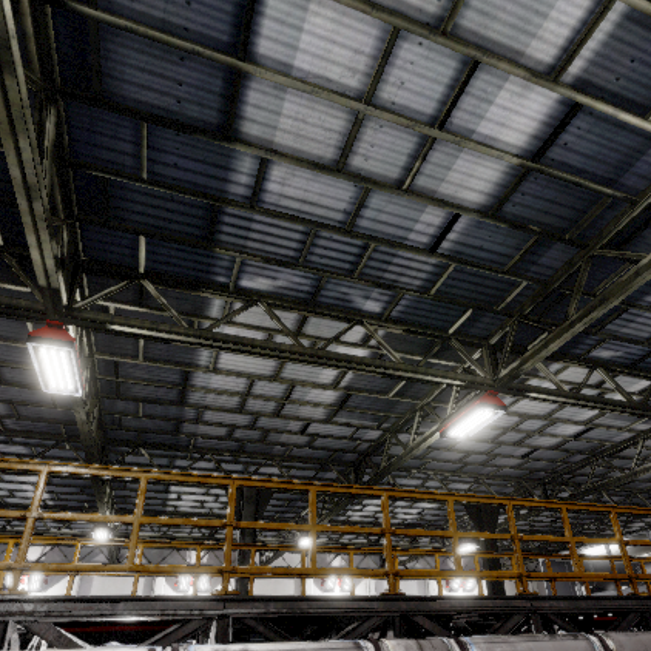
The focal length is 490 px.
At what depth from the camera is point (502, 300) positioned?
900cm

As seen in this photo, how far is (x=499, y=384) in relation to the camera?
923cm

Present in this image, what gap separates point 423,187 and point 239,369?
5863 mm

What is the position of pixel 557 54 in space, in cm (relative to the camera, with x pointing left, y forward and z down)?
(-253, 559, -289)

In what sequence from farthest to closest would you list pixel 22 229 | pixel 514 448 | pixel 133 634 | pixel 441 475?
pixel 441 475, pixel 514 448, pixel 22 229, pixel 133 634

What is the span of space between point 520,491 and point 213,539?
42.1 ft

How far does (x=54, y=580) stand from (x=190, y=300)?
2275cm

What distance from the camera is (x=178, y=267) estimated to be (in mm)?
8311

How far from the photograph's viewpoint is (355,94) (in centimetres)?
598

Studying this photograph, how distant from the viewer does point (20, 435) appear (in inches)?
525

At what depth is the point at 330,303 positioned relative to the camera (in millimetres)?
9072

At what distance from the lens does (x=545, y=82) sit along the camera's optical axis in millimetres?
5756

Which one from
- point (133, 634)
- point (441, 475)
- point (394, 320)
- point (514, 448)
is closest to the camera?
point (133, 634)

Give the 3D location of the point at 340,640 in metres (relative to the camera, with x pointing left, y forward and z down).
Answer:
(-0.16, 4.84, 3.32)

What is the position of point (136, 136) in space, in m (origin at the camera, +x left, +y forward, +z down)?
(2.27, 6.43, -2.24)

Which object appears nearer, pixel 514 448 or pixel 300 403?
pixel 300 403

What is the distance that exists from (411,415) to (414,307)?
4.42 m

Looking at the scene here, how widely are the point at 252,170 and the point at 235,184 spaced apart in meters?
0.34

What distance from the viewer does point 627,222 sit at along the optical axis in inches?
287

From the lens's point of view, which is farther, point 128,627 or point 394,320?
point 394,320

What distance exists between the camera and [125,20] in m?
5.36

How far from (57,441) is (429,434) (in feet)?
32.7

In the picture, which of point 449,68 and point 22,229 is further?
point 22,229
